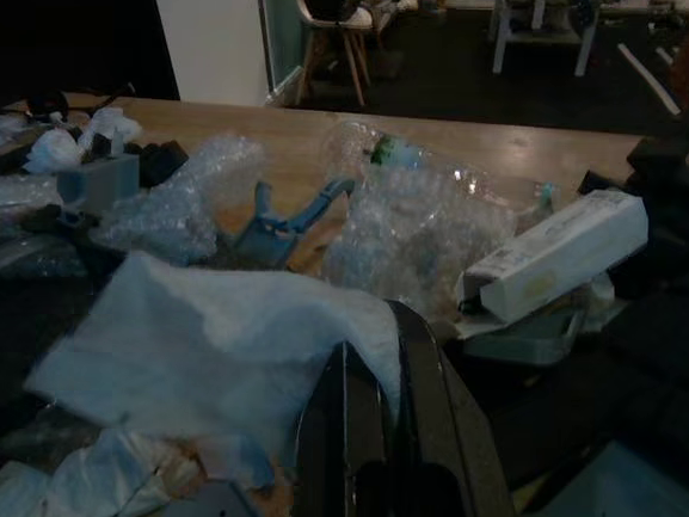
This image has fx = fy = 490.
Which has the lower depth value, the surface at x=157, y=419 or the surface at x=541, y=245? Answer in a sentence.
The surface at x=157, y=419 is nearer the lens.
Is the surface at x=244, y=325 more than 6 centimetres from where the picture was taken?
yes
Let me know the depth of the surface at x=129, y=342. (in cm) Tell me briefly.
10.7 centimetres from the camera.
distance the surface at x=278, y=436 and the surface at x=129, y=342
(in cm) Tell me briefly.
About 4.0 centimetres, straight-line.
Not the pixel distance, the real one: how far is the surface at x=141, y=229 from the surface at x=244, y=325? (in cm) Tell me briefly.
About 21.2 centimetres, straight-line.
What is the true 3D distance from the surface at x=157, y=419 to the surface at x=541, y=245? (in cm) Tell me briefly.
Roughly 18.6 centimetres.
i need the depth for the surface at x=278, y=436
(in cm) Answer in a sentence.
It's 9.6 centimetres away.
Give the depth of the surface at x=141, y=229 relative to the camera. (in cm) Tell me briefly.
28.1 centimetres or so.
